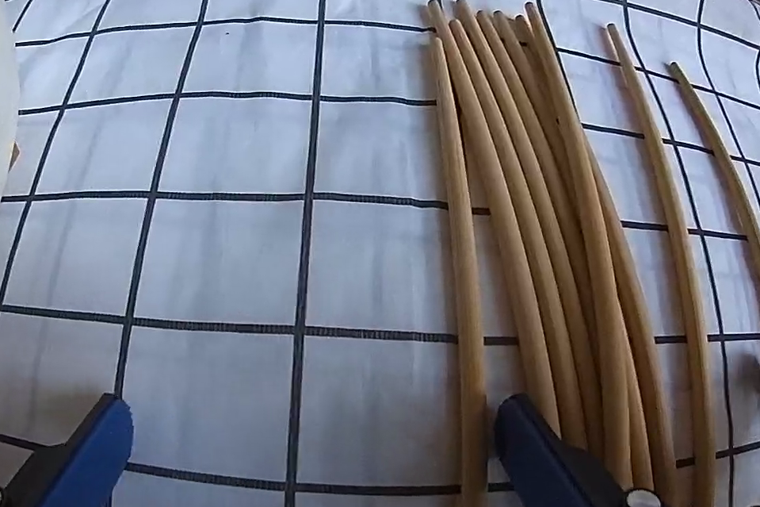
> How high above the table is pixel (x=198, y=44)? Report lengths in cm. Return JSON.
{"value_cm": 0.0}
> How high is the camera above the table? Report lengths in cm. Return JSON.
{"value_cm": 12.1}
